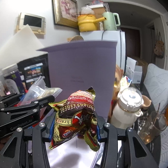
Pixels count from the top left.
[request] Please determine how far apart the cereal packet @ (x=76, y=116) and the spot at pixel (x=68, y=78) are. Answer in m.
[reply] 0.181
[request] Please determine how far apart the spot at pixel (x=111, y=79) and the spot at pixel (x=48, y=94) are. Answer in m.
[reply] 0.163
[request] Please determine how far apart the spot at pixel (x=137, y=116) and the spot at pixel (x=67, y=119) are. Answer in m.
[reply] 0.215
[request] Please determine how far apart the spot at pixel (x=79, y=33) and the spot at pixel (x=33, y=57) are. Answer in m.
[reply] 0.895
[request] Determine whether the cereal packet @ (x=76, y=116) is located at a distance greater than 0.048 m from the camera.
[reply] Yes.
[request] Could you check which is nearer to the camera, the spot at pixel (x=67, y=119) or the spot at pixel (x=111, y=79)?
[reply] spot at pixel (x=67, y=119)
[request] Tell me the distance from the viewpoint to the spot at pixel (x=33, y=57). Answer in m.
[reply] 0.264
